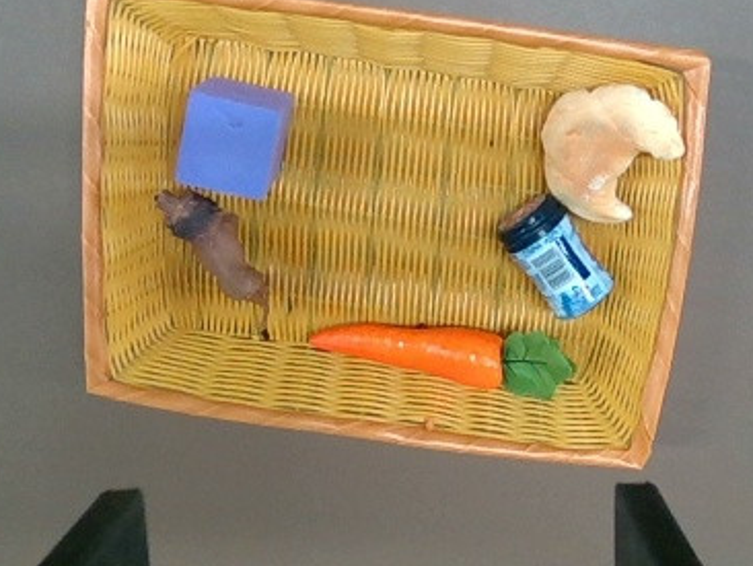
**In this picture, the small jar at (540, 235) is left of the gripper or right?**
The small jar at (540, 235) is positioned to the gripper's right.

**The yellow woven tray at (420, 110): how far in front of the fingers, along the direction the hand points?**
The axial distance from the jaws to the yellow woven tray at (420, 110) is 410 millimetres.

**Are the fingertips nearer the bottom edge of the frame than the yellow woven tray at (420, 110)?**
Yes.

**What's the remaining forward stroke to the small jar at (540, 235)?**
Looking down the gripper's axis, the fingertips are behind the small jar at (540, 235) by 376 millimetres.

